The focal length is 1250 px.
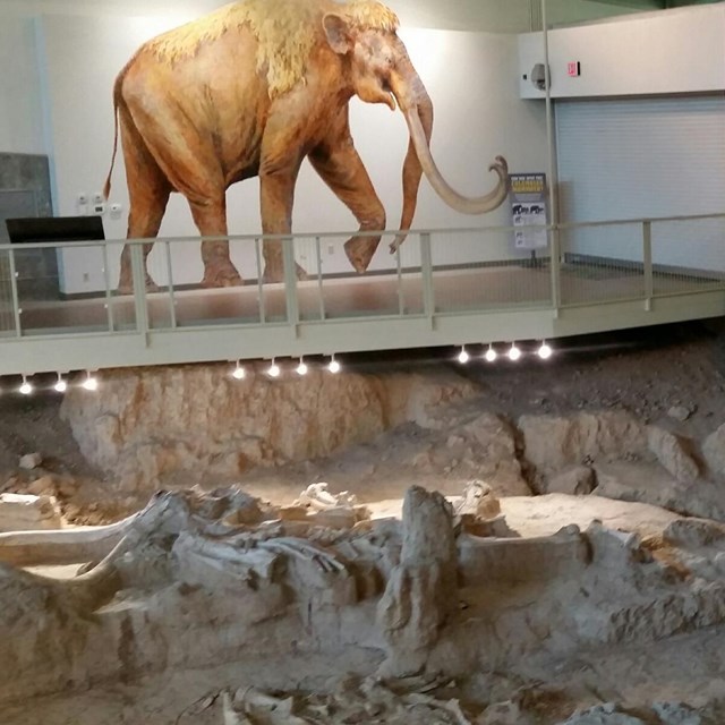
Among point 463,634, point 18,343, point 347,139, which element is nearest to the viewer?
point 463,634

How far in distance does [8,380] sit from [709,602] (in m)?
10.1

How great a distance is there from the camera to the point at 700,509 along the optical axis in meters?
15.9

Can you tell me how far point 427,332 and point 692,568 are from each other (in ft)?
15.4

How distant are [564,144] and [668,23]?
10.0 feet

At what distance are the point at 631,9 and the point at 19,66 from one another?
10.5 metres

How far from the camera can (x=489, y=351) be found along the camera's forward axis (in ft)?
55.0

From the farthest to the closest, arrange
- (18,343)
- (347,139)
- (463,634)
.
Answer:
(347,139) → (18,343) → (463,634)

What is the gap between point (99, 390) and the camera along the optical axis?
17.0 metres

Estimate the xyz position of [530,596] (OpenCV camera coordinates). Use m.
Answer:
(1.62, 2.26, 12.06)

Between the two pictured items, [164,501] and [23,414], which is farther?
[23,414]

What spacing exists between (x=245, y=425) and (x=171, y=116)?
435cm

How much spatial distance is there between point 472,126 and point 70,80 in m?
6.21

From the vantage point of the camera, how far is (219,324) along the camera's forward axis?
15539 millimetres

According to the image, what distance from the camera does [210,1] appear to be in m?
18.0

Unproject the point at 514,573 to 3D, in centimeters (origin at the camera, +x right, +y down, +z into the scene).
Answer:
(150, 209, 1234)

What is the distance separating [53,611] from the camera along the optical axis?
1130 centimetres

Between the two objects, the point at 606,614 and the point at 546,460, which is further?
the point at 546,460

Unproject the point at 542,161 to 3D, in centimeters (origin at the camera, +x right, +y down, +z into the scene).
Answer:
(288, -323, 2005)

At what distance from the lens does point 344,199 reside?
60.2 feet

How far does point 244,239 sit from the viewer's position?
15398 millimetres

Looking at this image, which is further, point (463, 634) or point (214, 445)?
point (214, 445)

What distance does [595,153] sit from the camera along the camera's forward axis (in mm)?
19297
